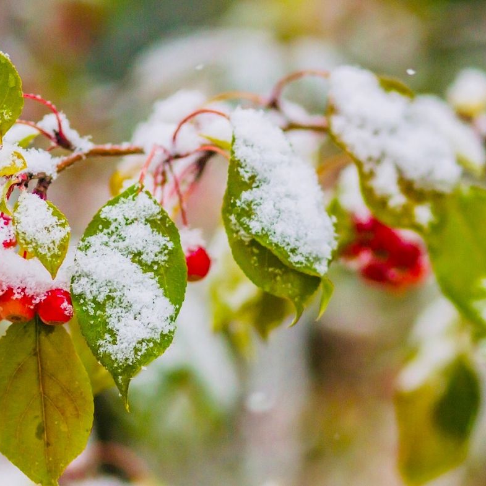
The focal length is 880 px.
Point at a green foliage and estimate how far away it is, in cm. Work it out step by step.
Pixel: (113, 297)
Opposite edges: (127, 403), (143, 189)
Apparent size = √((143 - 127)² + (403 - 189)²) = 215 px
True size ≈ 4.9 cm
Distance = focal length · true size / apparent size = 880 · 4.9 / 215 = 20.1 cm
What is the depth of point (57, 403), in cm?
21.5
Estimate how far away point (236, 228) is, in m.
0.22
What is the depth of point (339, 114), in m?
0.27
